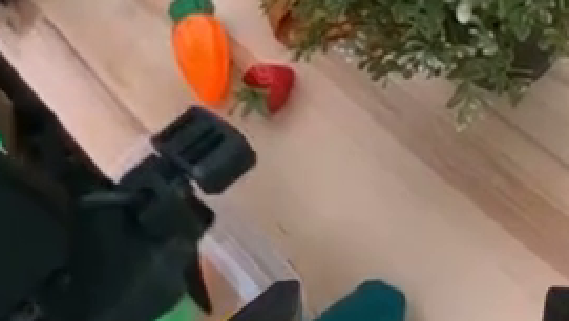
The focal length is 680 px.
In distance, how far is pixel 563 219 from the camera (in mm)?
362

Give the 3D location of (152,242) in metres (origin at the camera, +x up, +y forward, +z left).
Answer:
(-0.033, 0.274, 0.051)

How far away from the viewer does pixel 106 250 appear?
269 millimetres

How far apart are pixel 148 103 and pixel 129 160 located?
0.048 metres

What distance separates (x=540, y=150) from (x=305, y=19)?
159mm

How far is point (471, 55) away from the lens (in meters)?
0.288

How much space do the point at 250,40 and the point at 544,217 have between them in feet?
0.842

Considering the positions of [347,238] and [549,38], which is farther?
[347,238]

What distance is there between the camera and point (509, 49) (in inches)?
11.28

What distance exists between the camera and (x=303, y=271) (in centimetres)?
41.8

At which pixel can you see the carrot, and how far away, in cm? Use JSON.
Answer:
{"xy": [198, 49], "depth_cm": 48.9}

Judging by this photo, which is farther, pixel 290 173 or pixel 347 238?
pixel 290 173

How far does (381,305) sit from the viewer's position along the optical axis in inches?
14.09

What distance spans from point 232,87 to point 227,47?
28mm

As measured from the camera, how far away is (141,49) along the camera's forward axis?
0.566 metres

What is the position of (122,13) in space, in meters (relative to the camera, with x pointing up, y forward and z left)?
(0.122, 0.596, 0.133)

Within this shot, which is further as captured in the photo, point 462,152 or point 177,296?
point 462,152

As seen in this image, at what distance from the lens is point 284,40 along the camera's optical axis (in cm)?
50.0
